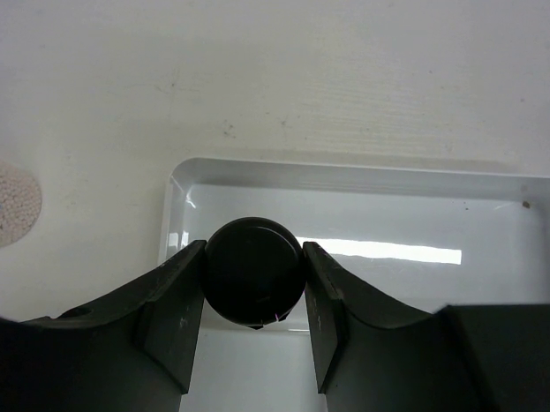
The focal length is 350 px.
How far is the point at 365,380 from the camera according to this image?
6.1 centimetres

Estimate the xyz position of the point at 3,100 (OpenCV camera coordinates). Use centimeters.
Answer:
(-21.0, -8.2, 25.9)

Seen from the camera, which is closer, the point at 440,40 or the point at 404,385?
the point at 404,385

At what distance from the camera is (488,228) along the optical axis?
252 mm

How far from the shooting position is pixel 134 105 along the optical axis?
263 mm

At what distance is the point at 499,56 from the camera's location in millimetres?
290

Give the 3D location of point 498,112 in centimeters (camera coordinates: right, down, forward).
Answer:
(17.8, -7.5, 27.8)

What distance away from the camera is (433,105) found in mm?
276

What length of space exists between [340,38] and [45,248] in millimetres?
278

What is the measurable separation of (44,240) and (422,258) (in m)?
0.267

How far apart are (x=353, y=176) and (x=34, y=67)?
0.261 meters

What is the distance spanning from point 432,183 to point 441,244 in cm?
4.6

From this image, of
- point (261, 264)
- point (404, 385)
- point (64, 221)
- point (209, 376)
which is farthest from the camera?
point (64, 221)

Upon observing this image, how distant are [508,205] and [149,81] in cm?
28.9

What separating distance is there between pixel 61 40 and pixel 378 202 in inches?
11.11

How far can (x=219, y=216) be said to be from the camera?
244 millimetres

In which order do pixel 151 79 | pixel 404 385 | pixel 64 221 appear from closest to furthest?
pixel 404 385
pixel 64 221
pixel 151 79

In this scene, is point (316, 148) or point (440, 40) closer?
point (316, 148)

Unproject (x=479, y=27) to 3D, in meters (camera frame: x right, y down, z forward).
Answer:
(0.174, -0.151, 0.296)

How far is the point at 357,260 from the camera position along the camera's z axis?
0.242m

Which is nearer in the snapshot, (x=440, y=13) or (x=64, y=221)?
(x=64, y=221)

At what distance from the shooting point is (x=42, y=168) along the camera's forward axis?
9.76 inches

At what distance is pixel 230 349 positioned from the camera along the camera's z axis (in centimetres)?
22.2
